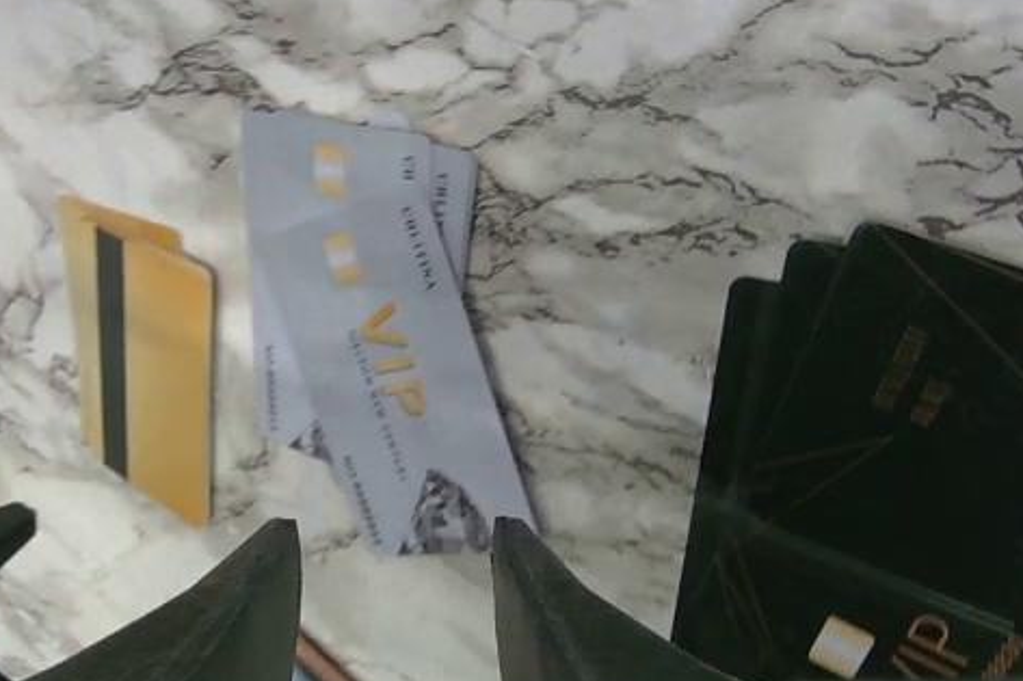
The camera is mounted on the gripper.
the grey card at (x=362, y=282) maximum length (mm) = 87
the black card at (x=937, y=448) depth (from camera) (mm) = 136
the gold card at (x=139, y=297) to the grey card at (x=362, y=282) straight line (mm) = 86
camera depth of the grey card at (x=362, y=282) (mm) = 193
